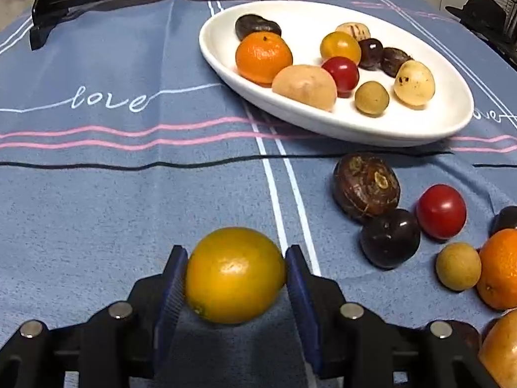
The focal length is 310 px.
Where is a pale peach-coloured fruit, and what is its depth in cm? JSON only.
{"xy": [305, 88], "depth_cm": 18.7}
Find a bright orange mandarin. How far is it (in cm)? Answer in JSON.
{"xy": [263, 58], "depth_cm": 21.5}
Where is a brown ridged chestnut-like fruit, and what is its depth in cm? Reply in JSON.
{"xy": [366, 186], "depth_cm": 15.3}
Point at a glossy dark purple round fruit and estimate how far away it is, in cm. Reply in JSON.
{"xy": [390, 238], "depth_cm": 13.2}
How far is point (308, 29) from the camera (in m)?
0.314
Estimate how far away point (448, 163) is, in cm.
18.8
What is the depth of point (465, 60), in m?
0.317
